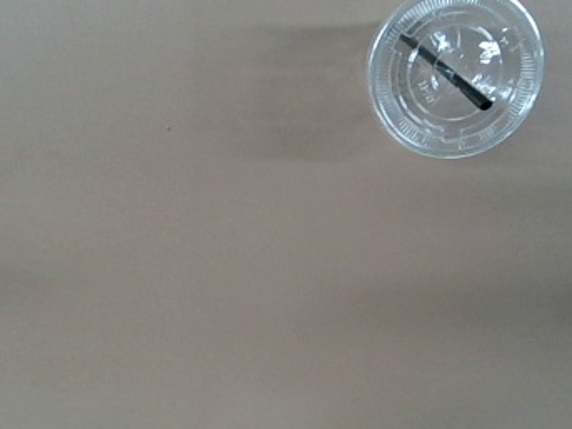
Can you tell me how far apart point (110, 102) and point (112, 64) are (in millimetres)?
30

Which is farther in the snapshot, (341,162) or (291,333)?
(291,333)

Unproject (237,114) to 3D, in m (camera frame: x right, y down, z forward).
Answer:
(-0.039, -0.080, 0.521)

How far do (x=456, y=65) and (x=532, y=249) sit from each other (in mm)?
236

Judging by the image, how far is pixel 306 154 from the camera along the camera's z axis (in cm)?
53.1

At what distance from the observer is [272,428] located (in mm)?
605

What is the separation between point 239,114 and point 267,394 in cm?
26.0

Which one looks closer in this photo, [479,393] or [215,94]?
[215,94]

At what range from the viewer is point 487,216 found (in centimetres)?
54.7

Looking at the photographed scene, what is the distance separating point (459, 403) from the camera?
59.9 cm

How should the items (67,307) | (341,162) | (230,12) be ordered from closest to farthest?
(230,12), (341,162), (67,307)

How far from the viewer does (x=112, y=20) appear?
1.640 feet

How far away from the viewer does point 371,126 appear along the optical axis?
0.53 metres

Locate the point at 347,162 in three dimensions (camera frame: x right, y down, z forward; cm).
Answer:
(5.0, -4.2, 53.3)

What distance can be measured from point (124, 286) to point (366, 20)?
300mm

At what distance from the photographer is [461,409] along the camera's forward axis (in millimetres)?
600

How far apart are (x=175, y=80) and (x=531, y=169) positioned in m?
0.29

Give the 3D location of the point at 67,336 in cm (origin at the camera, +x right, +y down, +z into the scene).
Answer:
(-20.1, 11.2, 57.7)

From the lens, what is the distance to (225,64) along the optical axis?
51.0cm

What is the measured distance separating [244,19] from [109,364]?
329mm

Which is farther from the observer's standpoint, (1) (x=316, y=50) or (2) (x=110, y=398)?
(2) (x=110, y=398)

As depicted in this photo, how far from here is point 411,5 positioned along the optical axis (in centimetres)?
36.6

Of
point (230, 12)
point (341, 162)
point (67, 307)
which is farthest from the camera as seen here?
point (67, 307)
